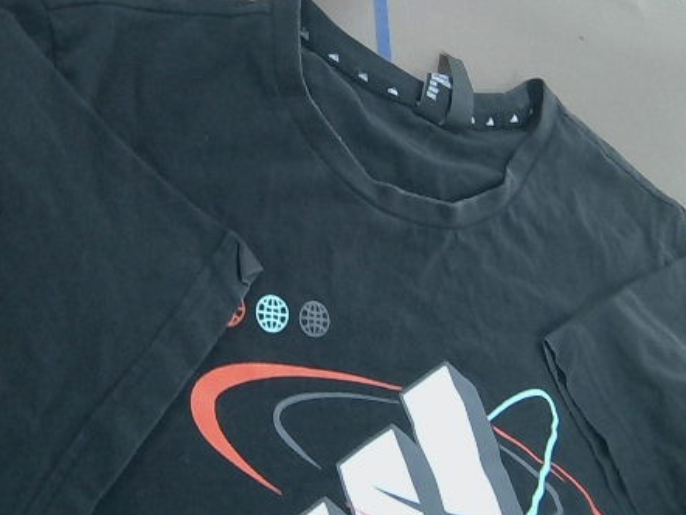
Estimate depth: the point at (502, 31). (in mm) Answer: 496 mm.
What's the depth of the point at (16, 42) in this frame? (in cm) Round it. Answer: 30 cm.
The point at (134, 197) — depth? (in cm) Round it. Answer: 32 cm.
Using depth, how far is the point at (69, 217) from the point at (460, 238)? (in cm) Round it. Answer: 22 cm.
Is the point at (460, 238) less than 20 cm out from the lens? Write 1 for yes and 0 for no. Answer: 0
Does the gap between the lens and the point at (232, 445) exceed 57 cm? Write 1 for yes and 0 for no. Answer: 0
